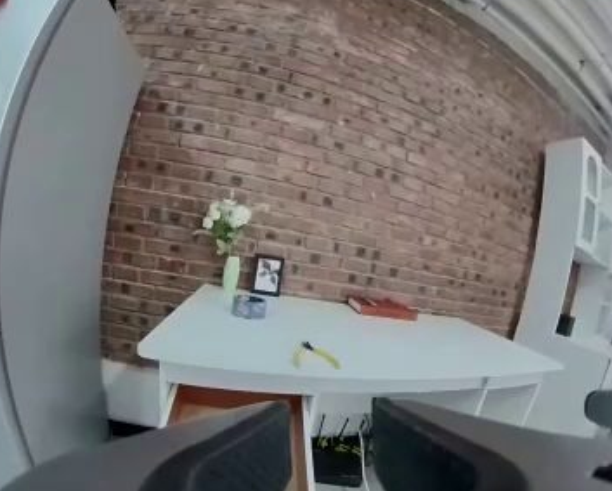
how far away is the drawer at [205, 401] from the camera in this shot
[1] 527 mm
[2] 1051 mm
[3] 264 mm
1
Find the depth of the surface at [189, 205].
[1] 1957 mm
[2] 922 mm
2
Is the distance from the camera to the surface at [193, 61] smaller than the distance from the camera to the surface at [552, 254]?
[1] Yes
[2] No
1
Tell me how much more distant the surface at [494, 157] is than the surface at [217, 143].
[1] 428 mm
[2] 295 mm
2
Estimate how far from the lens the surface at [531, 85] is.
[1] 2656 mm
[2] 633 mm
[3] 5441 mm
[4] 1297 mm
4
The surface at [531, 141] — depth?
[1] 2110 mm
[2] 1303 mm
2
